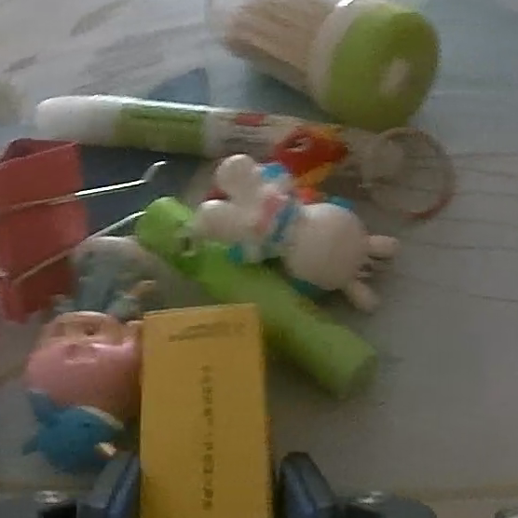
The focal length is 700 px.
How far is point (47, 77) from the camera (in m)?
0.29
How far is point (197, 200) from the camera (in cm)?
23.1
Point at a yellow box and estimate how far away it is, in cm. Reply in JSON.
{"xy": [203, 444], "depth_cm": 13.2}
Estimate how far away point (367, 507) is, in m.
0.10
